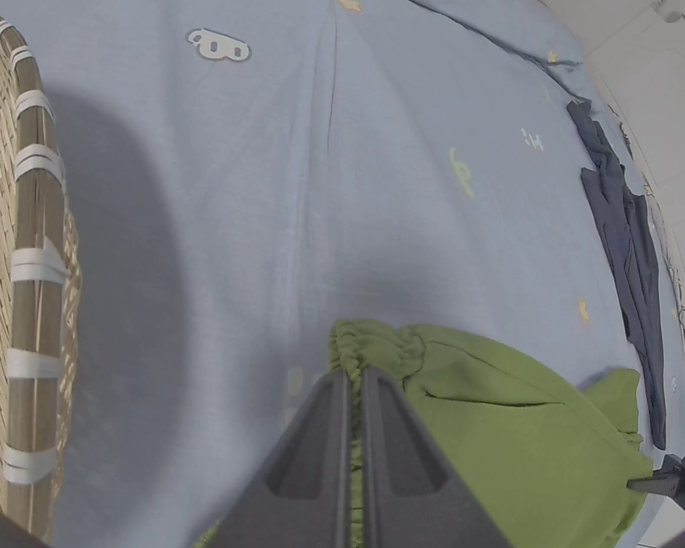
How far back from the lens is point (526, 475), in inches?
About 6.8 inches from the camera.
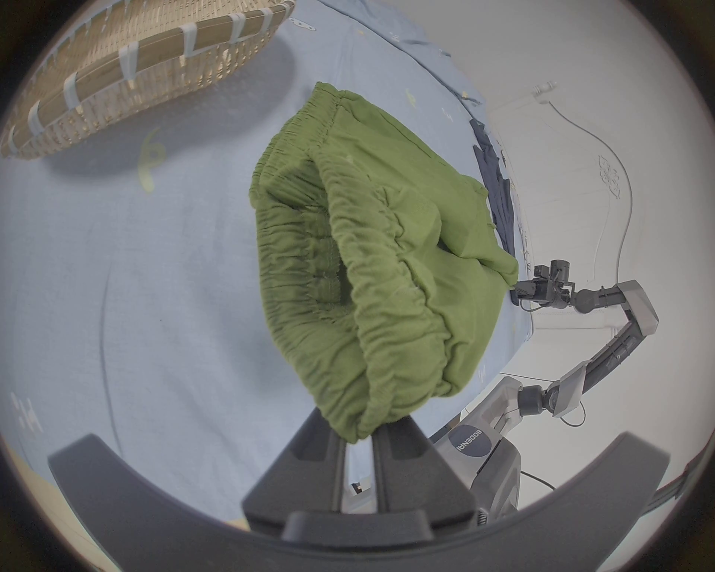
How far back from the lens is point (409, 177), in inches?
About 7.1 inches from the camera.
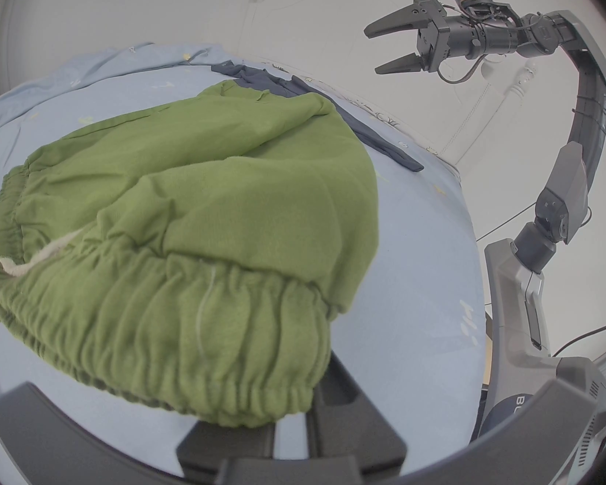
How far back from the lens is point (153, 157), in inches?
About 3.3 inches from the camera.
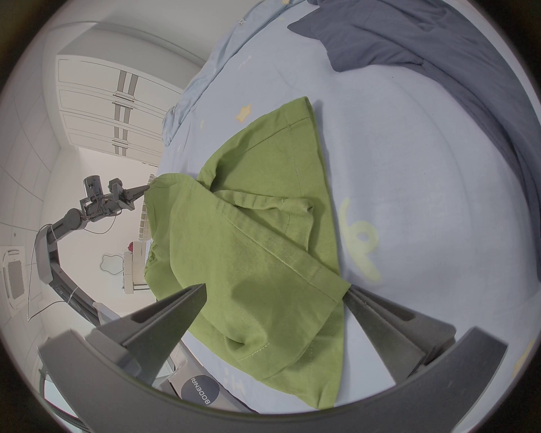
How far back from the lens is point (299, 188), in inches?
About 4.0 inches from the camera.
